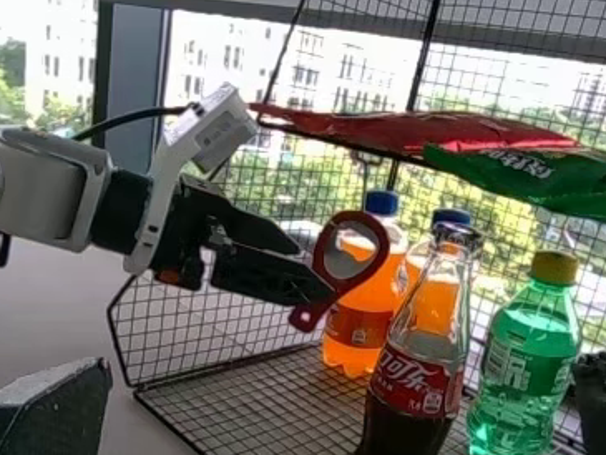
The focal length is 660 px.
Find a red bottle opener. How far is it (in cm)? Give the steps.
Position in the image: (341, 271)
Endpoints: (298, 329), (373, 216)
Apparent size = √((373 − 298)² + (329 − 216)²) = 136 px
Real size ≈ 9.2 cm
Depth = focal length × real size / apparent size = 660 × 9.2 / 136 = 44.6 cm
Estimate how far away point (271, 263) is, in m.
0.400
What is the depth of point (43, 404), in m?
0.079
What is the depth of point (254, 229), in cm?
41.0
